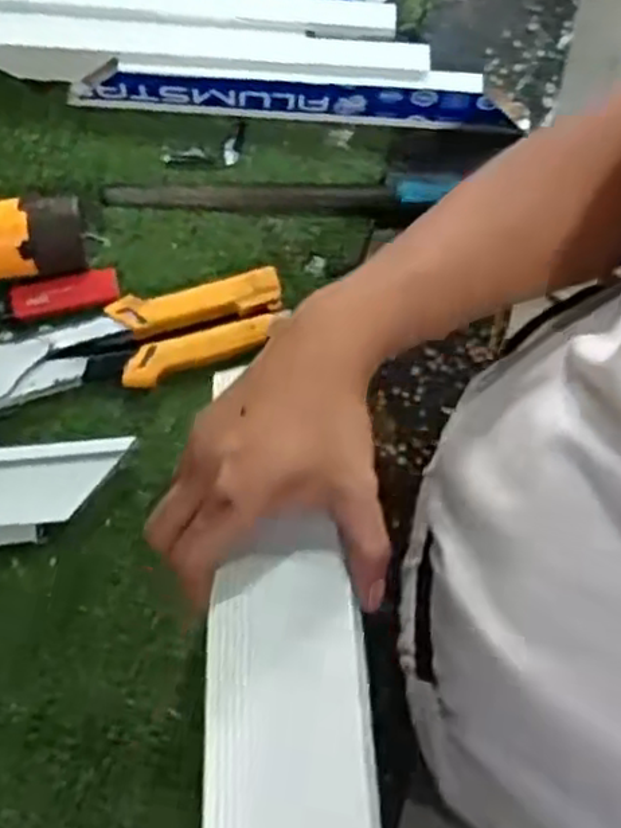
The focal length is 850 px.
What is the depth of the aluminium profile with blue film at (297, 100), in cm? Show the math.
Edges: (74, 89), (512, 118)
Physical size: about 30.3 cm
Apparent size = sqrt((512 - 74)^2 + (118 - 89)^2) = 439 px
Distance = focal length * physical size / apparent size = 850 * 30.3 / 439 = 58.7 cm
